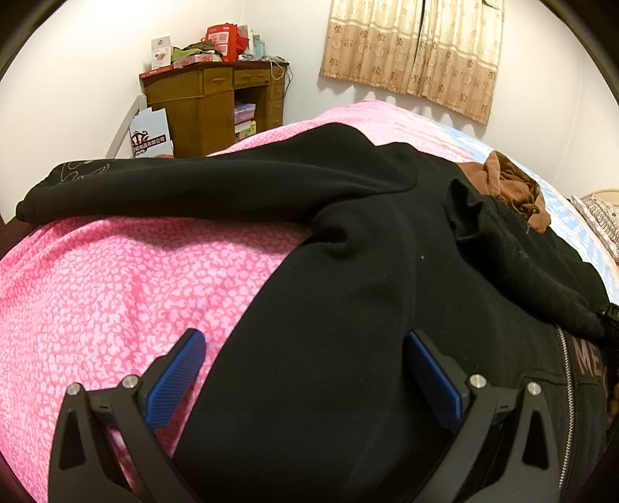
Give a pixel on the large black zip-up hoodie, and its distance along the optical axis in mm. (x=348, y=271), 107 mm
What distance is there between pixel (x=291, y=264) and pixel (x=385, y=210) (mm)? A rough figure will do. approx. 66 mm
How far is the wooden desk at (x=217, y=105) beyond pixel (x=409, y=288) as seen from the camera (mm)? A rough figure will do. approx. 1017 mm
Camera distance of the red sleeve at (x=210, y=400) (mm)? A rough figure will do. I'd need a view that shows the red sleeve, and this one doesn't.
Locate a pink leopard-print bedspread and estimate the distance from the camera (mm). (x=116, y=302), 92 mm
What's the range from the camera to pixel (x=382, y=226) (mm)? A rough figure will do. approx. 123 mm
